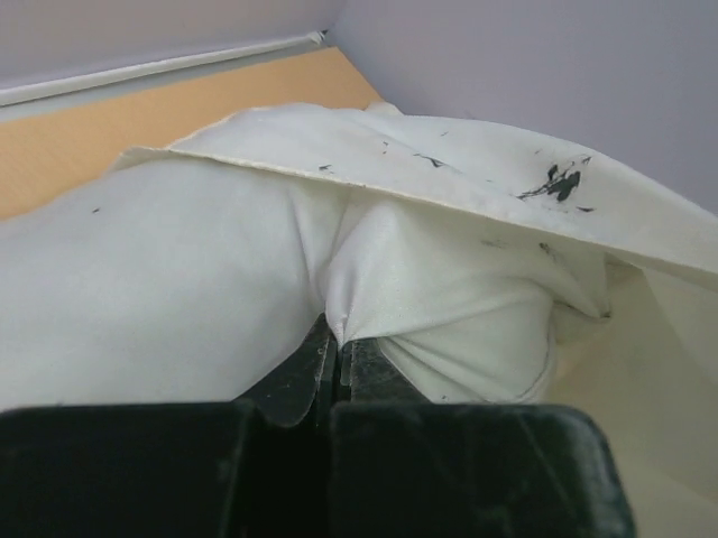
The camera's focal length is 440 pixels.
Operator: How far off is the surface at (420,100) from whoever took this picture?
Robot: 66.3 centimeters
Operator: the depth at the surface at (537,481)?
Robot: 3.1 centimeters
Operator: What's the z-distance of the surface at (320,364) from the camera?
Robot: 9.9 centimeters
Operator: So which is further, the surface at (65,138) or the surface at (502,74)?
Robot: The surface at (502,74)
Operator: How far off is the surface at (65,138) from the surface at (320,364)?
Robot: 36.5 centimeters
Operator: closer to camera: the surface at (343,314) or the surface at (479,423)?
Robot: The surface at (479,423)
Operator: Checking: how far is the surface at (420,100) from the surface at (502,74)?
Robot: 12.5 centimeters
